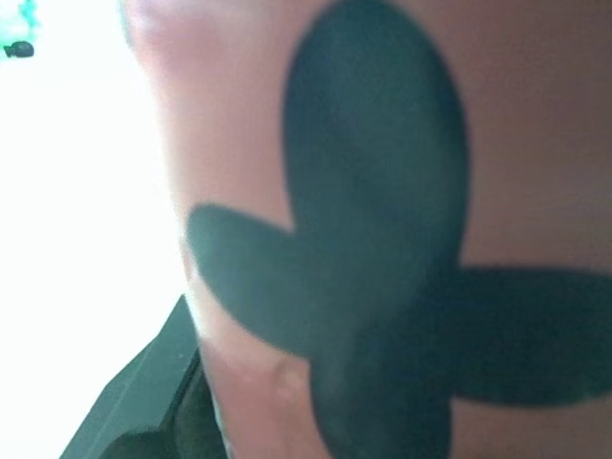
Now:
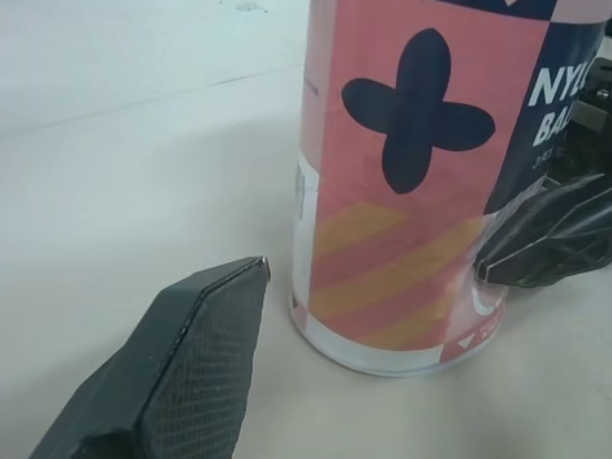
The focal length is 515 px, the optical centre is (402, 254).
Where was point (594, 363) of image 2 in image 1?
out of view
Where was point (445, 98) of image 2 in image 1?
moved
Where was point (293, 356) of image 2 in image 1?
out of view
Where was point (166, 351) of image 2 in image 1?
on the gripper
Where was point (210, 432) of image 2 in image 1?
on the gripper
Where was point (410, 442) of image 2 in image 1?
out of view
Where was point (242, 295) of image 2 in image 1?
on the gripper
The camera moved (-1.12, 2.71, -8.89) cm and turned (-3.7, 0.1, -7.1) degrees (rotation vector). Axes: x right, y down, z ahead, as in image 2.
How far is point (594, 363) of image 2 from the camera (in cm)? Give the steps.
Match in image 1: out of view, so can't triangulate
Estimated depth ≈ 18.0 cm
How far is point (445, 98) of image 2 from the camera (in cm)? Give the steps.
Match in image 1: it moved, so can't triangulate
Estimated depth ≈ 10.2 cm
